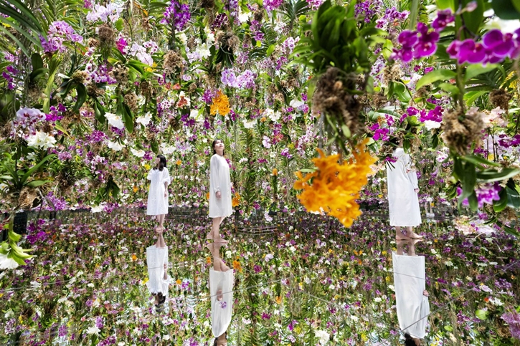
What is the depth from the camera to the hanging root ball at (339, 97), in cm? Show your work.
Edges: (346, 73), (346, 137)
True span across the line of sight ~ 13.6 cm
Apparent span = 137 - 73 = 64 px
Focal length ~ 260 px
Depth = focal length * true span / apparent span = 260 * 13.6 / 64 = 55.2 cm
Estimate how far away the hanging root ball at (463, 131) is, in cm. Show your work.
Edges: (459, 107), (459, 154)
True span across the line of sight ~ 9.6 cm
Apparent span = 154 - 107 = 47 px
Depth = focal length * true span / apparent span = 260 * 9.6 / 47 = 53.1 cm
